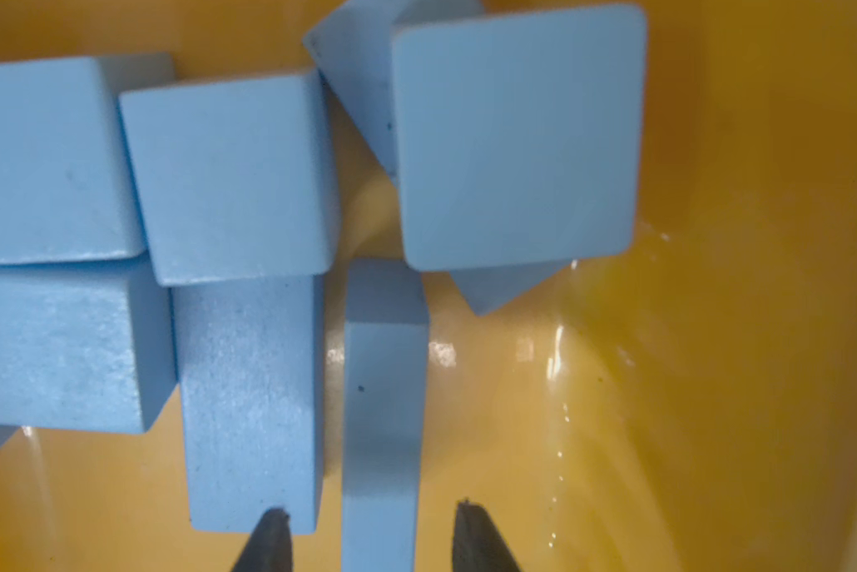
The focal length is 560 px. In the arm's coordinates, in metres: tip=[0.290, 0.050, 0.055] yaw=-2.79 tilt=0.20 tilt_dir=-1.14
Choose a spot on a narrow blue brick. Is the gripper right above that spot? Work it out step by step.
Narrow blue brick: pixel (374, 436)
Going straight down, the gripper lands at: (379, 474)
Error right in the picture ≈ 0.000 m
Error up in the picture ≈ 0.009 m
Picture right, in the arm's axes = (cos(yaw), sin(yaw)) = (cos(-2.79), sin(-2.79)) = (-0.939, -0.344)
Picture up, in the arm's axes = (-sin(yaw), cos(yaw)) = (0.344, -0.939)
Move = error right × picture right + error up × picture up = 0.000 × (-0.939, -0.344) + 0.009 × (0.344, -0.939) = (0.003, -0.008) m
Goal = tip + move = (0.290, 0.050) + (0.003, -0.008) = (0.293, 0.042) m
Length of the move = √(0.003² + (-0.008)²) = 0.009 m
Lined up (within 0.02 m)? 0.009 < 0.02, so yes
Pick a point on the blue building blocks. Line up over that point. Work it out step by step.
Blue building blocks: pixel (233, 176)
Going straight down, the gripper lands at: (379, 474)
Error right in the picture ≈ -0.022 m
Error up in the picture ≈ 0.055 m
Picture right, in the arm's axes = (cos(yaw), sin(yaw)) = (cos(-2.79), sin(-2.79)) = (-0.939, -0.344)
Picture up, in the arm's axes = (-sin(yaw), cos(yaw)) = (0.344, -0.939)
Move = error right × picture right + error up × picture up = -0.022 × (-0.939, -0.344) + 0.055 × (0.344, -0.939) = (0.040, -0.044) m
Goal = tip + move = (0.290, 0.050) + (0.040, -0.044) = (0.330, 0.006) m
Length of the move = √(0.040² + (-0.044)²) = 0.059 m
Lined up before the move (within 0.02 m)? 0.059 ≥ 0.02, so no
